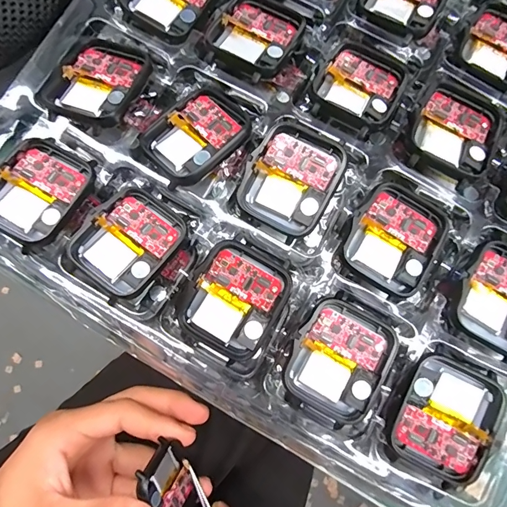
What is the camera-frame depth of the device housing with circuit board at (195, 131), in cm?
16.9
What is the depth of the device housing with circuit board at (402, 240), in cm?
16.3
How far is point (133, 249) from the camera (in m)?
0.158
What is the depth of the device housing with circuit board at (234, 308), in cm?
15.8
